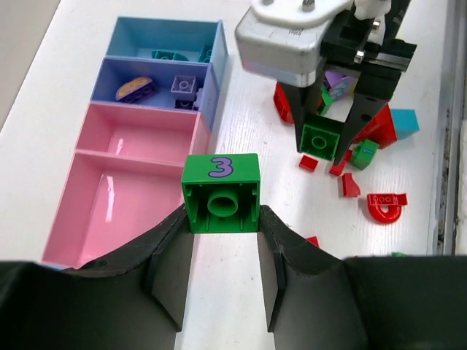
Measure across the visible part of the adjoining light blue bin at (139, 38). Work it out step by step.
Physical size: about 17.7 cm
Endpoints: (116, 24), (227, 56)
Size in the image = sqrt((227 - 116)^2 + (56 - 24)^2) = 116 px
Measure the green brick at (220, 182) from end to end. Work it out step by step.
Physical size: about 3.6 cm
Endpoints: (220, 155), (222, 232)
Size in the image = sqrt((222 - 220)^2 + (232 - 155)^2) = 77 px
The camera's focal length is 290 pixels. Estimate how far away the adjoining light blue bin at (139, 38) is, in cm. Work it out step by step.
Distance = focal length * physical size / size in the image = 290 * 17.7 / 116 = 44.2 cm
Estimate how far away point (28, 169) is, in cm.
46.8
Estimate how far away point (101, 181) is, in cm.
44.3
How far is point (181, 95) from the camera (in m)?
0.425
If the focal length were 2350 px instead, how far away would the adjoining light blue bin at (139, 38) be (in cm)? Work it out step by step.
Distance = focal length * physical size / size in the image = 2350 * 17.7 / 116 = 358.6 cm
